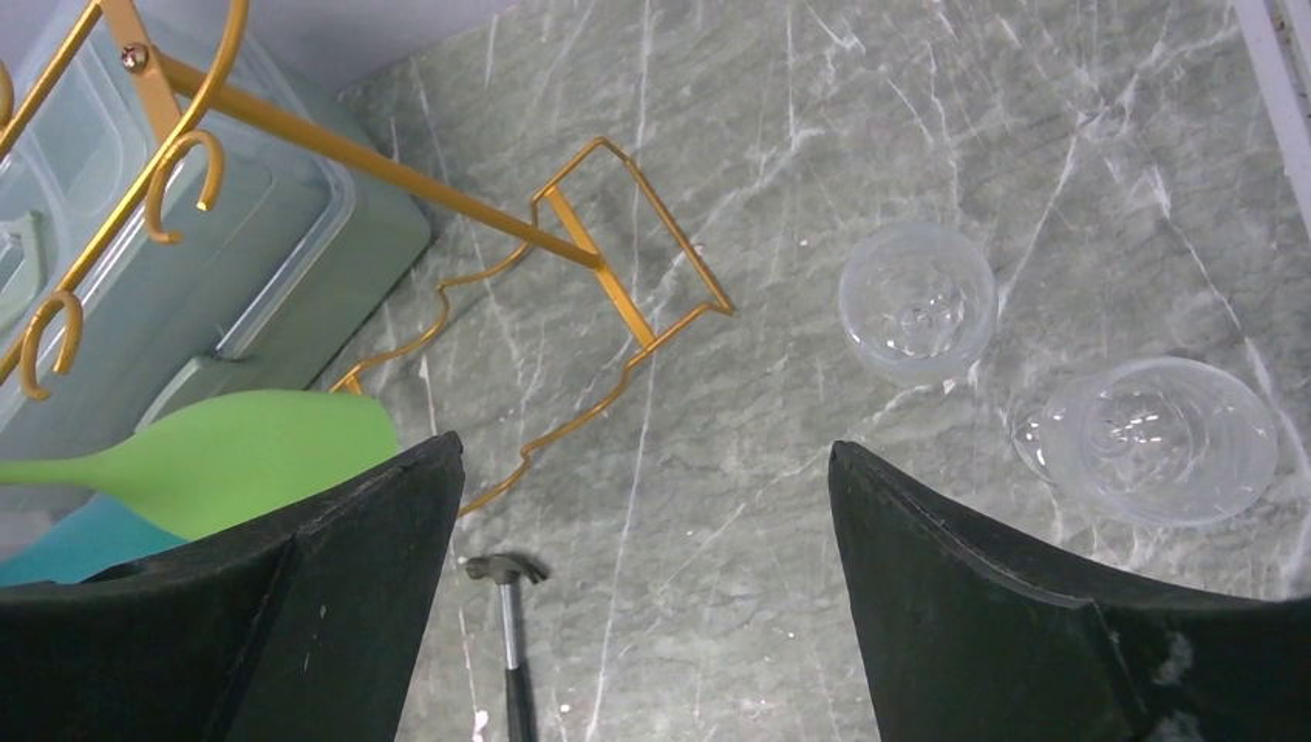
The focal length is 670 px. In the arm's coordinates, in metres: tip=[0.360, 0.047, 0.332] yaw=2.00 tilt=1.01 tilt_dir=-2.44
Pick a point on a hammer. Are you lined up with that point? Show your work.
Hammer: pixel (503, 568)
Where the gripper would land if lowered vertically: (854, 436)
Offset right in the image ≈ -0.268 m
Offset up in the image ≈ -0.104 m
Image right, in the arm's axes = (cos(yaw), sin(yaw)) = (cos(2.00), sin(2.00)) = (-0.416, 0.909)
Image up, in the arm's axes = (-sin(yaw), cos(yaw)) = (-0.909, -0.416)
Move = offset right · image right + offset up · image up = -0.268 · (-0.416, 0.909) + (-0.104) · (-0.909, -0.416) = (0.206, -0.200) m
Target = tip + move = (0.360, 0.047) + (0.206, -0.200) = (0.566, -0.153) m
Length of the move = √(0.206² + (-0.200)²) = 0.287 m
Lined up (within 0.02 m)? 0.287 ≥ 0.02, so no
